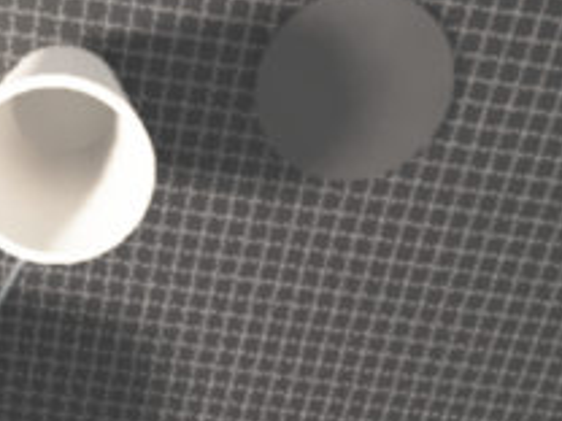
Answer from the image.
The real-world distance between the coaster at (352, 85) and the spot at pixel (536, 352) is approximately 17.1 cm.
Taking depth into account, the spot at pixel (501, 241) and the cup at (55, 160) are 21.1 cm apart.
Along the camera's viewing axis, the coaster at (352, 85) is 47.6 cm out.
